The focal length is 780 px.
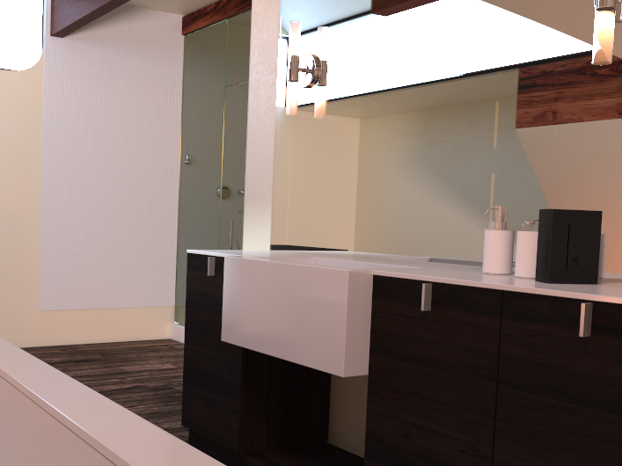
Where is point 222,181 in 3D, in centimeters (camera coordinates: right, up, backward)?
(-63, 36, -550)

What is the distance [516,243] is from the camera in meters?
1.88

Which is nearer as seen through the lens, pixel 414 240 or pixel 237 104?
pixel 414 240

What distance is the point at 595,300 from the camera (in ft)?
4.75

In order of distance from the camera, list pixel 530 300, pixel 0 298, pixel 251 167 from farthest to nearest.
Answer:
1. pixel 0 298
2. pixel 251 167
3. pixel 530 300

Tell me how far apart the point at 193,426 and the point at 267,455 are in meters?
0.38

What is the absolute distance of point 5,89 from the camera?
208 inches

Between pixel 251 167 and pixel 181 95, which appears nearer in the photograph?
pixel 251 167

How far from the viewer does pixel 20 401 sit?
4.53 feet

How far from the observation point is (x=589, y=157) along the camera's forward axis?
189 cm

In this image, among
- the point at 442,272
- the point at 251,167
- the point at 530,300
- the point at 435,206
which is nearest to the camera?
the point at 530,300

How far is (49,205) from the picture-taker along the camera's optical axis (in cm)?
547

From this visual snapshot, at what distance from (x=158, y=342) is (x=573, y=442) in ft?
15.5

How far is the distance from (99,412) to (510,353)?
2.77 feet

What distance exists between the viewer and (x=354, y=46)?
2642mm

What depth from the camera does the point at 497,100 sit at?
2131 mm

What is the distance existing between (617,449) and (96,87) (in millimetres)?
4963

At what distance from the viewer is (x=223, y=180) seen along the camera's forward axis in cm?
548

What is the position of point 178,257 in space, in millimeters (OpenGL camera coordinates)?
(-1037, -189, -6042)

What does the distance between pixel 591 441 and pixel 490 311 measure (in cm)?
33

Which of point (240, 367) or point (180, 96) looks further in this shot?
point (180, 96)

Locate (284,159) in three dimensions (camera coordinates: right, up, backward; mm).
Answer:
(-100, 277, -2954)

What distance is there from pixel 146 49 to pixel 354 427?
4.11 m
